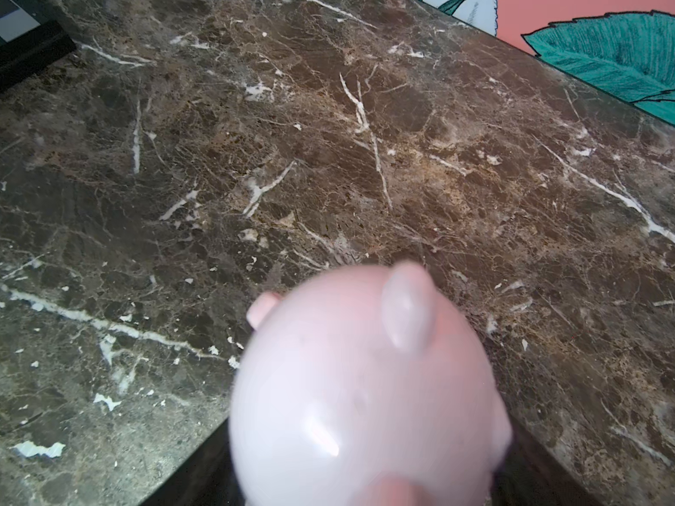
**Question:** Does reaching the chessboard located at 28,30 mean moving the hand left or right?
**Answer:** I'm going with left.

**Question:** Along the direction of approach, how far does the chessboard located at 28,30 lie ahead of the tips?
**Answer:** Something like 10.8 inches.

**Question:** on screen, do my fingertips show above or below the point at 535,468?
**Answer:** The fingertips appear above the point at 535,468 in the picture.

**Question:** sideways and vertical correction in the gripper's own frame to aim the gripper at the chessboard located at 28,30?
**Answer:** It's 12.8 inches left and 5.7 inches up in the gripper's frame.

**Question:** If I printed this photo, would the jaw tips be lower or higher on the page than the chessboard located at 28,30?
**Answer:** The jaw tips are lower in the photo.

